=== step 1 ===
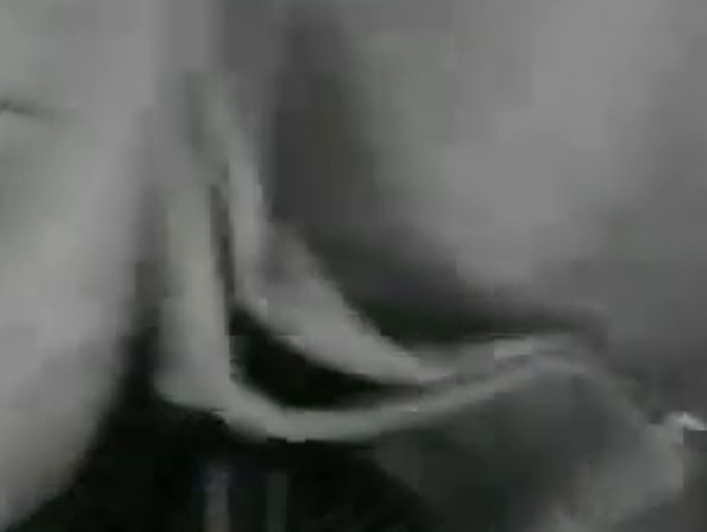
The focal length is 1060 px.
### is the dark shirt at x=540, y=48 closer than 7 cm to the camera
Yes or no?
No.

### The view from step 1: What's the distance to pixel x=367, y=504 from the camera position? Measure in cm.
11.2

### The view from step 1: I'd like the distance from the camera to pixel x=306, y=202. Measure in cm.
11.8

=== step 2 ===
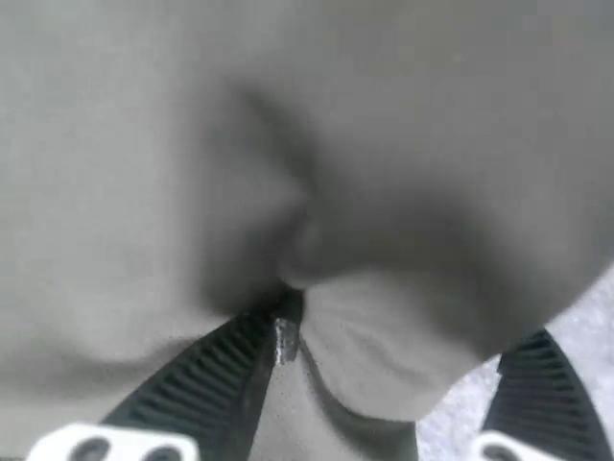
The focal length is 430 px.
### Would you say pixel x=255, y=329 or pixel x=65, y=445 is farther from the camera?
pixel x=255, y=329

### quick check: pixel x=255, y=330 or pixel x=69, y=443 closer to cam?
pixel x=69, y=443

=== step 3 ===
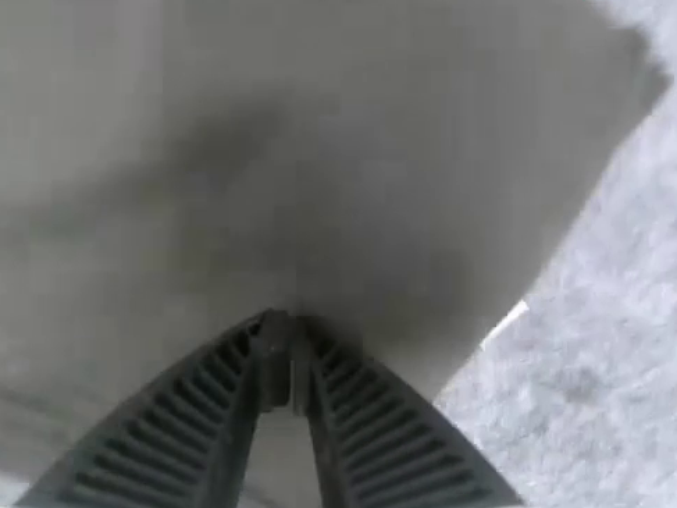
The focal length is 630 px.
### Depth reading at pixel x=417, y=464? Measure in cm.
9.2

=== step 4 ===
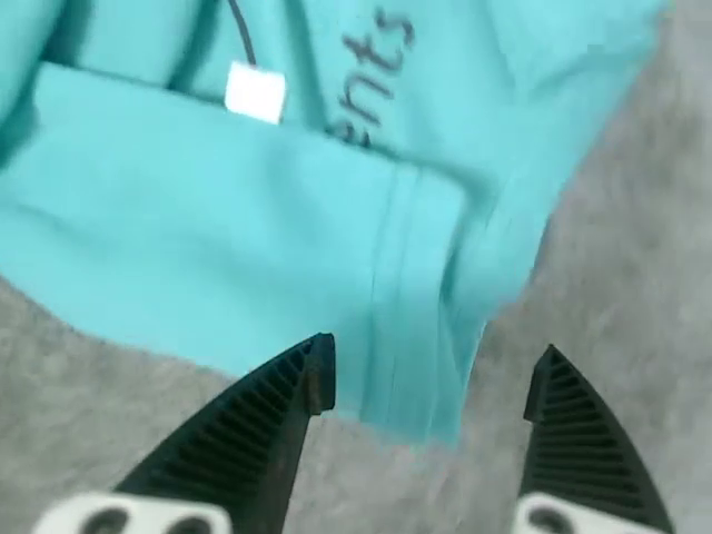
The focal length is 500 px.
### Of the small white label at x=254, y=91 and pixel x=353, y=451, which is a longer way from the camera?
pixel x=353, y=451

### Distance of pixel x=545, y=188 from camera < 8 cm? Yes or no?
No.

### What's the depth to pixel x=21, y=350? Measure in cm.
15.8

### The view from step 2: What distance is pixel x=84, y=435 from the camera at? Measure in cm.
7.3

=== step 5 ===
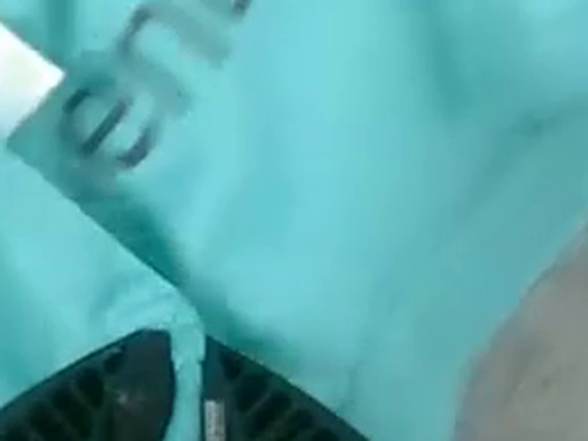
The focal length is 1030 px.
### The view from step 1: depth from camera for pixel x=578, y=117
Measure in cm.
11.8

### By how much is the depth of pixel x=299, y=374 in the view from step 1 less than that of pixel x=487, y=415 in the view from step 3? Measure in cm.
9.6

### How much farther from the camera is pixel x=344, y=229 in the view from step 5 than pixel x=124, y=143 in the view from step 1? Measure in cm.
2.6

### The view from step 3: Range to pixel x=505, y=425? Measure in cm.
21.8

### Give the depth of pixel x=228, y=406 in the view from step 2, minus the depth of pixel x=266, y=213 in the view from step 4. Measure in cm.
-5.3

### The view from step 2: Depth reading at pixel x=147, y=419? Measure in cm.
8.2

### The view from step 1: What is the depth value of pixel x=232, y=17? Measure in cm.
11.0

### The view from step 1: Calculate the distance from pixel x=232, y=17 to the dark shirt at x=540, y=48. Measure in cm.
3.3

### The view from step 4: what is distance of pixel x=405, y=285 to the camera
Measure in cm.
15.0

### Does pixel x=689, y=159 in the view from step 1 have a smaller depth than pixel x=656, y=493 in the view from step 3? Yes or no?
Yes.

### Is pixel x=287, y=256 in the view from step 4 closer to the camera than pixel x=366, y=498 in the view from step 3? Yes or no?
No.

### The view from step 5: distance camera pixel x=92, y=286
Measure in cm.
13.1

